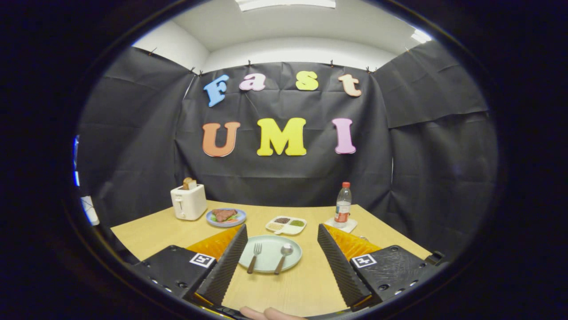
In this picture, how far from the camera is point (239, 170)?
Point (239, 170) sits about 983 millimeters away.
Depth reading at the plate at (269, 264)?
It's roughly 292 millimeters from the lens.
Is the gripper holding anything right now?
No, its jaws are open and empty.
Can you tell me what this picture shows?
A wide fisheye view from a gripper looks over a light wooden table set with dishes and food, with dark curtains behind it.
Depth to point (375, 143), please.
Estimated at 939 millimeters.
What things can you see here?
There is a toaster with bread, a plate of food, a divided dish, a plate with a fork and spoon, a bottle with a red cap, colorful letters and two gripper jaws.
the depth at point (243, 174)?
983 millimeters or so.
